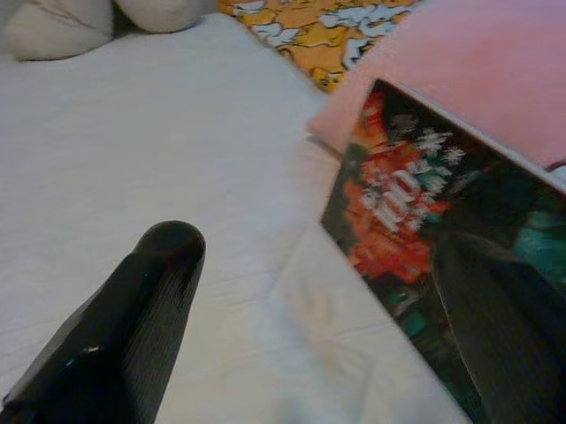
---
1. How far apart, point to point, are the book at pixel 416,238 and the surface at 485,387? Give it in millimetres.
approx. 192 millimetres
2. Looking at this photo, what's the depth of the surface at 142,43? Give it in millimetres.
approx. 877 millimetres
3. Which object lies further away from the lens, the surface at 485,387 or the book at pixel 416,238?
the book at pixel 416,238
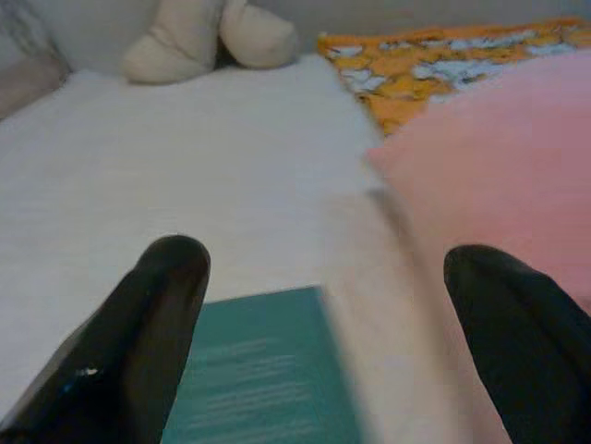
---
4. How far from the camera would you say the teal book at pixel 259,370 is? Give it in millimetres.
approx. 271 millimetres
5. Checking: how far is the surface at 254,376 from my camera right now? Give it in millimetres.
approx. 268 millimetres
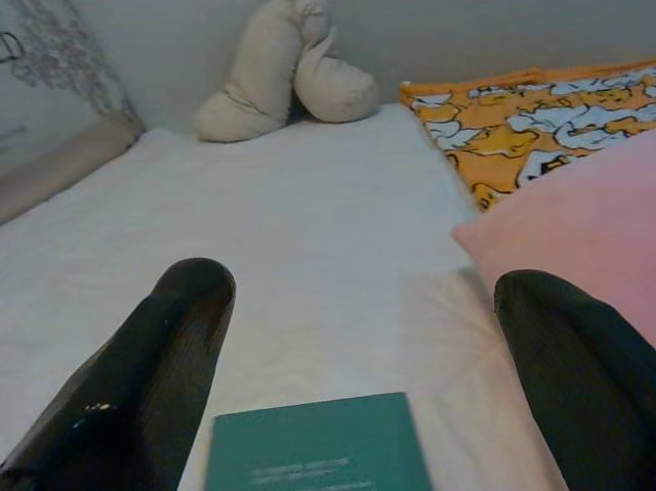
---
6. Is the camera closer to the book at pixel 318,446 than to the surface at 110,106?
yes
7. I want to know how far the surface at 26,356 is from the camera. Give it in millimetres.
approx. 421 millimetres
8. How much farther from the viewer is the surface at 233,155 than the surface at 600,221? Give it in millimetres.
approx. 671 millimetres
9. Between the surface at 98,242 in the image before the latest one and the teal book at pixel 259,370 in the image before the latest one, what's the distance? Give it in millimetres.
approx. 262 millimetres
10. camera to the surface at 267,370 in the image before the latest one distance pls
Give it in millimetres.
approx. 272 millimetres
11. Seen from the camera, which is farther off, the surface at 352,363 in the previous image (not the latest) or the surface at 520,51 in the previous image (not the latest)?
the surface at 520,51 in the previous image (not the latest)
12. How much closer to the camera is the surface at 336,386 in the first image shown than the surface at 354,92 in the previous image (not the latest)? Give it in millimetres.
546 millimetres
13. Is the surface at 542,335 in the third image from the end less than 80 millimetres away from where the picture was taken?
yes
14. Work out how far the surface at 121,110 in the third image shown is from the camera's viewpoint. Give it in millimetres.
approx. 1183 millimetres
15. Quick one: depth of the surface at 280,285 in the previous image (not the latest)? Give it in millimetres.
approx. 345 millimetres
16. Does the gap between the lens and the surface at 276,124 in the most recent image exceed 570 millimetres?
yes
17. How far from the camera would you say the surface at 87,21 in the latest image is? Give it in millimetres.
approx. 1102 millimetres
